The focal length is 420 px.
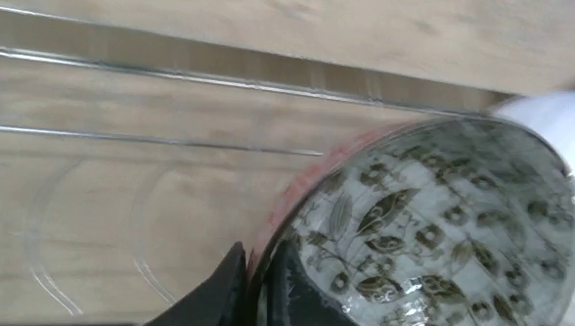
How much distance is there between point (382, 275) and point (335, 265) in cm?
2.2

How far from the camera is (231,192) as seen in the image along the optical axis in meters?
0.251

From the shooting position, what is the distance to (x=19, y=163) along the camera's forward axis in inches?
8.49

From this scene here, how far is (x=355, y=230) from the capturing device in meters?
0.166

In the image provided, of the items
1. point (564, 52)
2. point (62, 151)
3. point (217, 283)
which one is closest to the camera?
point (217, 283)

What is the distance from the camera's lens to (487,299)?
0.531 feet

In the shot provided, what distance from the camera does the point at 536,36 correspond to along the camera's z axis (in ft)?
1.420

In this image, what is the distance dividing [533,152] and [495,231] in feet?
0.118

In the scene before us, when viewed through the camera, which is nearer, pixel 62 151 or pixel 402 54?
pixel 62 151

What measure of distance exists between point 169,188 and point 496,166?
0.551 feet

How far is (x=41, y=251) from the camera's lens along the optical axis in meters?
0.204

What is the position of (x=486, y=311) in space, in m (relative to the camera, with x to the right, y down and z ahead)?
(0.078, 0.058, 0.161)

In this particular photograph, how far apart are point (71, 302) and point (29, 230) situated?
42 mm

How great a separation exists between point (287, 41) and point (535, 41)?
0.280 m

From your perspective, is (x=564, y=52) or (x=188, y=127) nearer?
(x=188, y=127)

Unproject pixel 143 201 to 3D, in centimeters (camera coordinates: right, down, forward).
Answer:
(-8.0, 2.1, 23.1)

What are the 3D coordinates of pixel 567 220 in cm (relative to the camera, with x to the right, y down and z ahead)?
(9.9, 2.0, 14.7)

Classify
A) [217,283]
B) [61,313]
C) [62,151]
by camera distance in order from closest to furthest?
[217,283] → [61,313] → [62,151]

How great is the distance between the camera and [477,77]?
14.72 inches

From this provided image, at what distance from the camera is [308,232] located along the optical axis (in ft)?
0.502

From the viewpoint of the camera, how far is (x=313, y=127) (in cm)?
29.0

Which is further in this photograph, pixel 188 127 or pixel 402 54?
pixel 402 54

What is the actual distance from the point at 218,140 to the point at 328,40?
0.415ft
